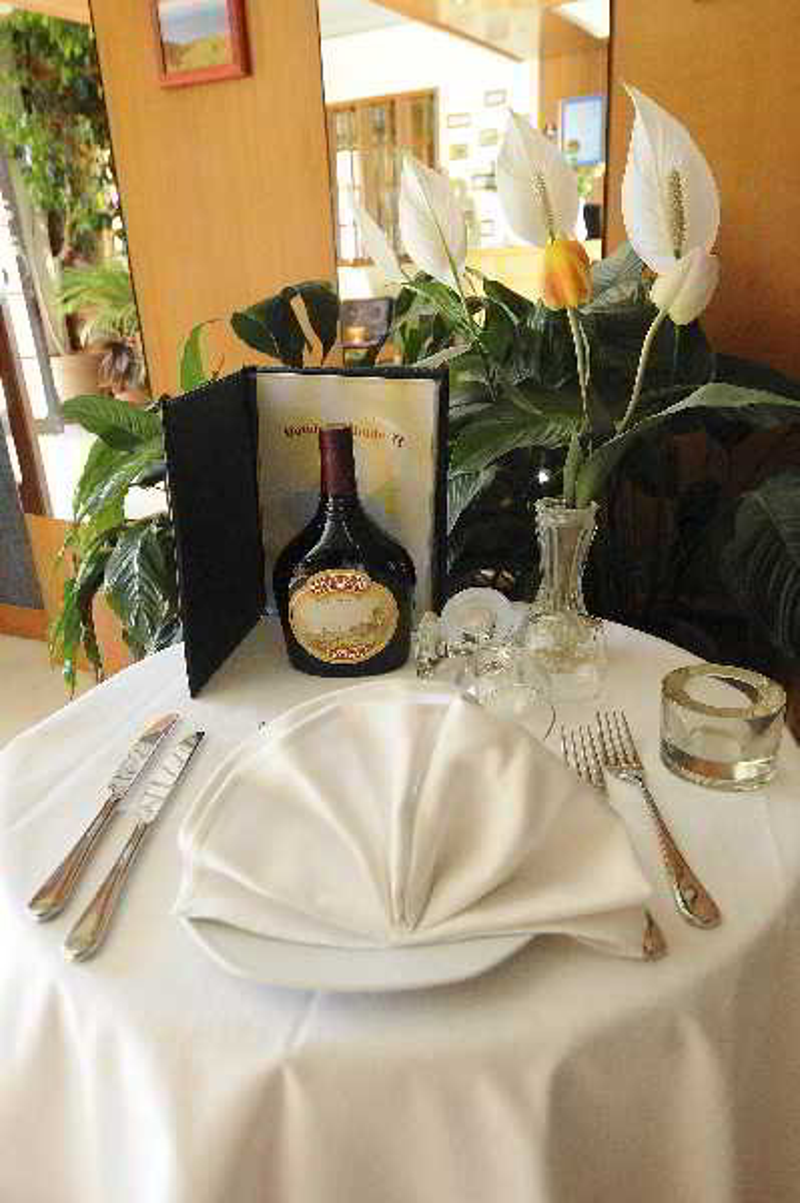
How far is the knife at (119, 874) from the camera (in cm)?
57.5
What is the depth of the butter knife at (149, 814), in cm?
57.5
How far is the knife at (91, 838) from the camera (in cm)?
60.7
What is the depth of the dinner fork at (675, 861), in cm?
56.0
